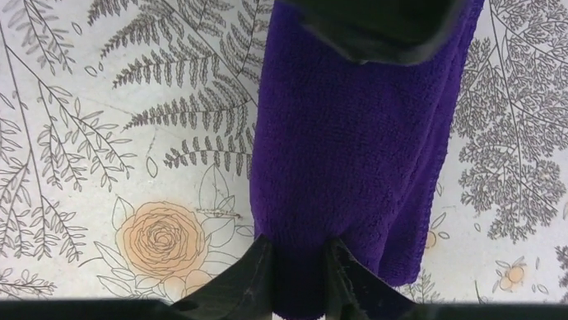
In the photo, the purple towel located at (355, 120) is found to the right of the gripper.
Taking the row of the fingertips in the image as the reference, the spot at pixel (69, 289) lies below it.
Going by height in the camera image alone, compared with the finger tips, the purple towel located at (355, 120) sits higher.
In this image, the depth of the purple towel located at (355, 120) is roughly 4.7 inches.
